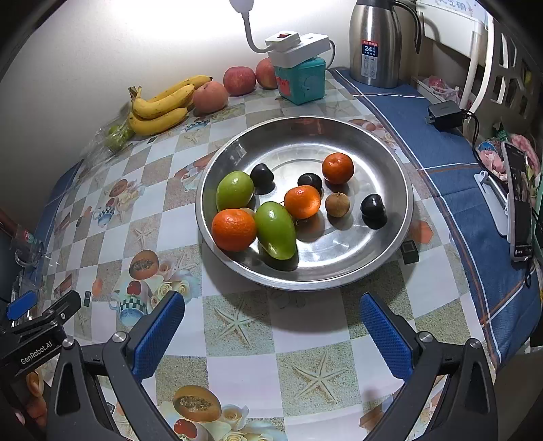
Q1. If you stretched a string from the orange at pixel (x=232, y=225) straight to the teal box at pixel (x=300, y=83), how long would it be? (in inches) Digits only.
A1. 11.3

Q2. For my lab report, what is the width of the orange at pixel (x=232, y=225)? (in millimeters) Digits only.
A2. 38

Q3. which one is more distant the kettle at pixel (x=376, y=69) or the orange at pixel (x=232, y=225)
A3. kettle

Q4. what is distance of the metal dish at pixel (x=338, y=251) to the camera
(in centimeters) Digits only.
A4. 19.4

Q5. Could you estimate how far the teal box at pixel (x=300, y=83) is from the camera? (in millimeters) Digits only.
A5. 286

